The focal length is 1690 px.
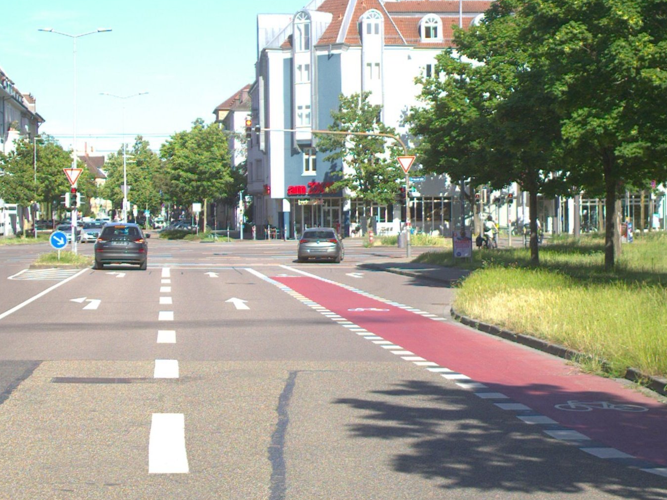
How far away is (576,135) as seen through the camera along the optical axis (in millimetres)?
43244

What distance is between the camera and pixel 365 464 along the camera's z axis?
10.9 metres

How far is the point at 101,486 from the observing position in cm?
1004

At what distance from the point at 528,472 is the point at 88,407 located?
4813 millimetres

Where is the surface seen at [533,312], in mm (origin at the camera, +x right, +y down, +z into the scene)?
(2906, 899, 24642)

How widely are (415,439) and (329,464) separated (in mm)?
1494

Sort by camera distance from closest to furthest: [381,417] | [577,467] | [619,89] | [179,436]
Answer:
1. [577,467]
2. [179,436]
3. [381,417]
4. [619,89]

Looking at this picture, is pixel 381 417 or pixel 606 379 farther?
pixel 606 379

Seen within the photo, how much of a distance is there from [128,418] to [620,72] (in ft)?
82.9

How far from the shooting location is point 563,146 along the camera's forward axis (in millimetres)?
42924

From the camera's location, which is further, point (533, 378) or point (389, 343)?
point (389, 343)

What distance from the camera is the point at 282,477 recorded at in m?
10.5

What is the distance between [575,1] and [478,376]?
2046 centimetres

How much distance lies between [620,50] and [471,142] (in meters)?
18.0

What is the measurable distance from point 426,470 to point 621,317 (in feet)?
32.2

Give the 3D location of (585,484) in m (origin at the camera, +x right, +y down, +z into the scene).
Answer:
(1.52, 1.41, 10.24)

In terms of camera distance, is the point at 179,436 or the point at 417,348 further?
the point at 417,348

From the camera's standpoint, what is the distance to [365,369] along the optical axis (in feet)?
60.2

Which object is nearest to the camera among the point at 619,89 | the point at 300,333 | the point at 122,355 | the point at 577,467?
the point at 577,467

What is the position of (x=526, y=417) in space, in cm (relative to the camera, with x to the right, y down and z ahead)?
(155, 134, 1362)

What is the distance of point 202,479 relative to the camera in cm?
1042

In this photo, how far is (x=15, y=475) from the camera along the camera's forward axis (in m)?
10.3

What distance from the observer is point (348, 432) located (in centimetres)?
1256
